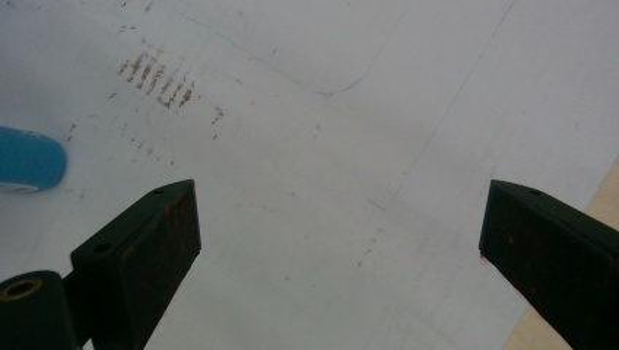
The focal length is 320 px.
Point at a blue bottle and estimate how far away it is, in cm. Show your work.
Pixel: (32, 158)
Edge pixels: (32, 133), (32, 191)
Apparent span = 191 - 133 = 58 px
Physical span ~ 5.0 cm
Depth = focal length * physical span / apparent span = 320 * 5.0 / 58 = 27.6 cm
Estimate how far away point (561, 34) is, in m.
0.27
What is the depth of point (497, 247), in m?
0.09
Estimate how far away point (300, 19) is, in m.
0.29
